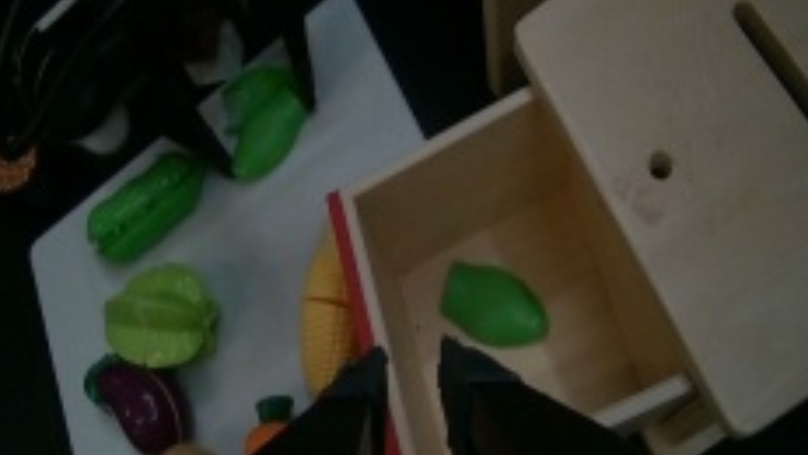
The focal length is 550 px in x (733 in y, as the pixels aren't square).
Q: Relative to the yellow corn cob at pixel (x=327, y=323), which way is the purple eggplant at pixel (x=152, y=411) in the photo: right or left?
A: left
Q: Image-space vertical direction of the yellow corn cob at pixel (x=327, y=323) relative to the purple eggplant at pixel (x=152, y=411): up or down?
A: up
